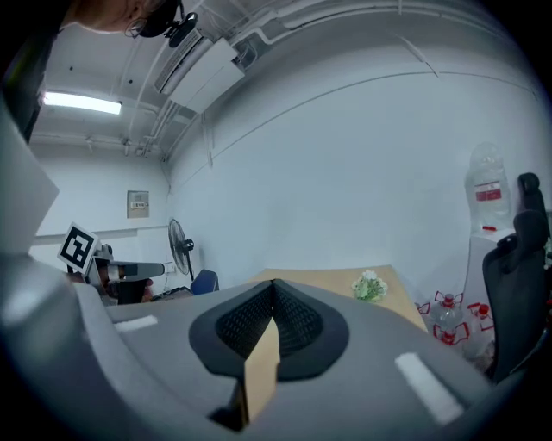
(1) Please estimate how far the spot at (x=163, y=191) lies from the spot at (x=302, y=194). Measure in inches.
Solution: 126.0
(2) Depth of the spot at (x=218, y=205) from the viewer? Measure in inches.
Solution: 60.0
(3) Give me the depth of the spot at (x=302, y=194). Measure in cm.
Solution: 98.4
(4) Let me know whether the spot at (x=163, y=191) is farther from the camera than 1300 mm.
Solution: yes
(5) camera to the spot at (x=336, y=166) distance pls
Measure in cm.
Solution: 84.5
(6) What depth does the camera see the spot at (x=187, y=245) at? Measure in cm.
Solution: 161.6
